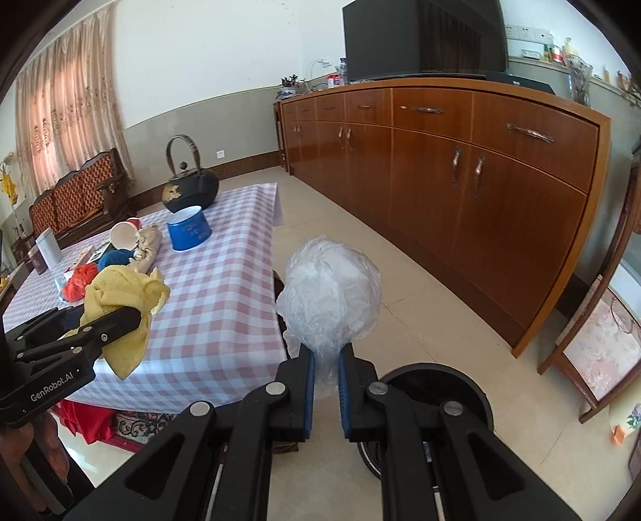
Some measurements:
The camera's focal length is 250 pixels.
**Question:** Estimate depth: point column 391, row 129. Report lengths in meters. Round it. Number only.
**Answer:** 0.84

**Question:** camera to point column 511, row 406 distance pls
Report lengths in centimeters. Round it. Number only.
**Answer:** 48

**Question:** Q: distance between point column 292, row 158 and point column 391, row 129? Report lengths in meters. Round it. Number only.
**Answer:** 1.44

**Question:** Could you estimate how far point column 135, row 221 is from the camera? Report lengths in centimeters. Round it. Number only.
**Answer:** 44

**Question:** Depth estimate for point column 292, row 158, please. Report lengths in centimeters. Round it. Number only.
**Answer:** 207

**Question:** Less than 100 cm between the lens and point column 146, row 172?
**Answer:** no

